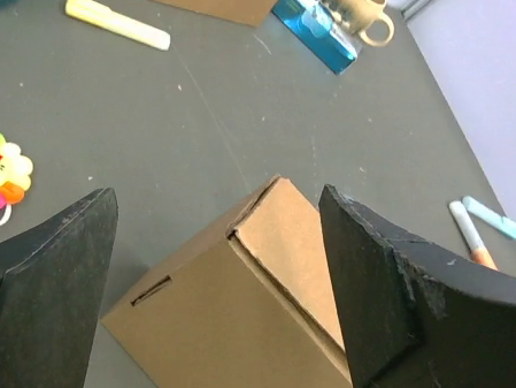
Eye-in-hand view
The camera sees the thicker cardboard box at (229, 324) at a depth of 239 millimeters.
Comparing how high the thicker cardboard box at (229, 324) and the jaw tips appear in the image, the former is lower.
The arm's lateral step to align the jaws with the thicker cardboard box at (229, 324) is 7 millimeters right.
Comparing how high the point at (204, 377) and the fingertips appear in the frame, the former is lower.
